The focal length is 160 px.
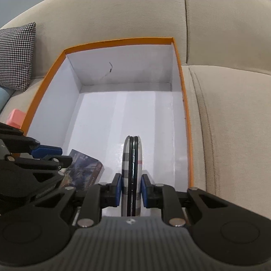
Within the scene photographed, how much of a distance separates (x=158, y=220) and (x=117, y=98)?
26.9cm

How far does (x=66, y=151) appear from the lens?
262 millimetres

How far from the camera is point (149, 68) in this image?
0.265 metres

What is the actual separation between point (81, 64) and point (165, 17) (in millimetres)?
245

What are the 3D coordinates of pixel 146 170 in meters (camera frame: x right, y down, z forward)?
(0.017, 0.053, 0.233)

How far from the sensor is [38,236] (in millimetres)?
41

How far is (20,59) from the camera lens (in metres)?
0.338

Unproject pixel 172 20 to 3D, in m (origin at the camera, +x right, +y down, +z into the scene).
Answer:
(0.092, -0.294, 0.307)

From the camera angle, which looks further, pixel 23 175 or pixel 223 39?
pixel 223 39

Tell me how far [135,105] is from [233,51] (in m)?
0.324

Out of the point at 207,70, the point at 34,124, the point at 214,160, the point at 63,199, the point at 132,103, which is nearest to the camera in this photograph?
the point at 63,199

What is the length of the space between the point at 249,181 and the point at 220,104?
16.3 cm

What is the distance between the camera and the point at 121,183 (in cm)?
12.6

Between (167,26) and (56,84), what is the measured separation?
300 millimetres

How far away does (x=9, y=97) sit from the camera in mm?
406

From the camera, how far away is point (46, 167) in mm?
128

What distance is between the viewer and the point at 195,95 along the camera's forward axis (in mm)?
304

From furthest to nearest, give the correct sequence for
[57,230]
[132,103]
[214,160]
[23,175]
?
[132,103]
[214,160]
[23,175]
[57,230]

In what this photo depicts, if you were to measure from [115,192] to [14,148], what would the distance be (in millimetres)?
129

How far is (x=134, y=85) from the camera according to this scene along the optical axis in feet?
1.005

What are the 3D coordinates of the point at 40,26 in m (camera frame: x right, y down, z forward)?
(-0.296, -0.345, 0.326)

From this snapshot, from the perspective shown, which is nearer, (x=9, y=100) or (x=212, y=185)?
(x=212, y=185)

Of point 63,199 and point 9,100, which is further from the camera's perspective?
point 9,100
